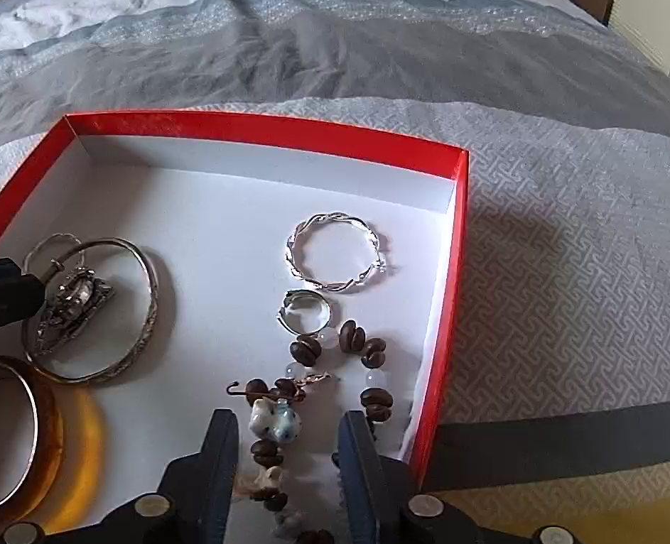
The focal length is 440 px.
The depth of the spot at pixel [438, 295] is one hundred fifty-seven millimetres.
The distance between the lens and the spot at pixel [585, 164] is two hundred eleven millimetres.
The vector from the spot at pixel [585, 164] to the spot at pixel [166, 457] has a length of two hundred forty-seven millimetres.
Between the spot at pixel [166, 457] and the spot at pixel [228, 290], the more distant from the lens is the spot at pixel [228, 290].
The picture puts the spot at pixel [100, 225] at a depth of one hundred ninety-five millimetres.
